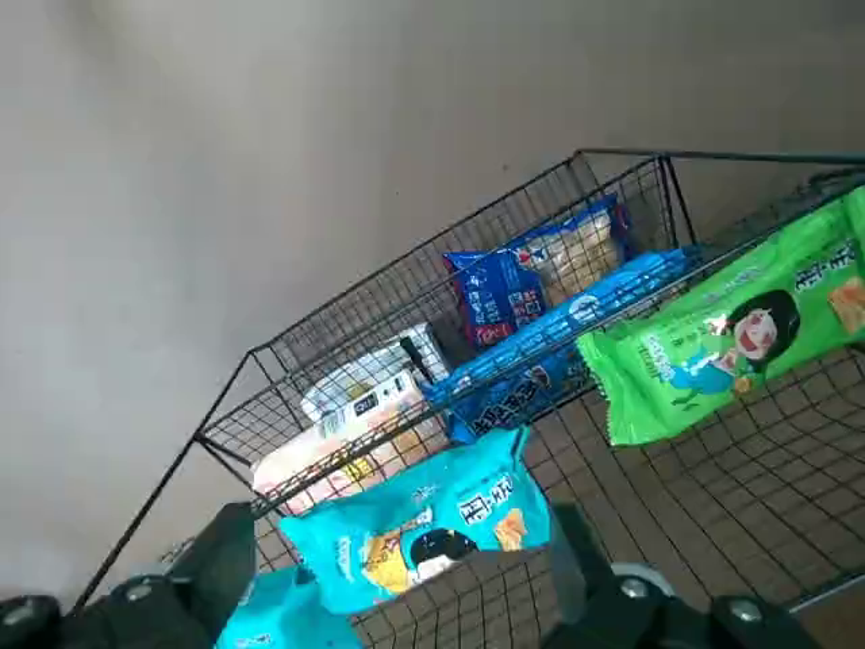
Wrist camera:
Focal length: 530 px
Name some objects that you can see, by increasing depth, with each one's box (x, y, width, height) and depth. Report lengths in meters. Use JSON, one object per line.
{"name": "green snack bag", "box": [577, 188, 288, 257], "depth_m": 0.200}
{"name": "blue cookie package", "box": [280, 427, 270, 187], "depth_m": 0.220}
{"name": "blue cookie package", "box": [215, 567, 147, 82], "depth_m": 0.233}
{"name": "blue cookie package", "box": [423, 247, 276, 196], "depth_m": 0.394}
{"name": "white snack package", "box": [253, 370, 190, 145], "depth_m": 0.404}
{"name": "blue cookie package", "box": [443, 195, 184, 154], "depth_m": 0.534}
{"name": "dark blue snack bag", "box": [443, 250, 103, 99], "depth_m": 0.535}
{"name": "white snack package", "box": [301, 323, 148, 99], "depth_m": 0.550}
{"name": "black wire basket", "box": [107, 150, 758, 498], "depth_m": 0.603}

